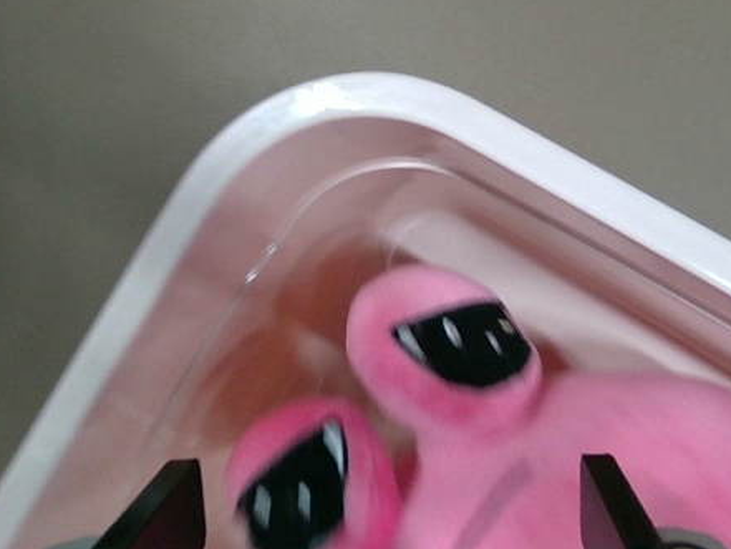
The small pink ear @ [415, 297] has a width of 0.054 m.
The z-distance from the camera to the pink toy @ [476, 548] is 0.210 m.
From the viewpoint of this photo, the box @ [352, 174] is 0.220 m away.
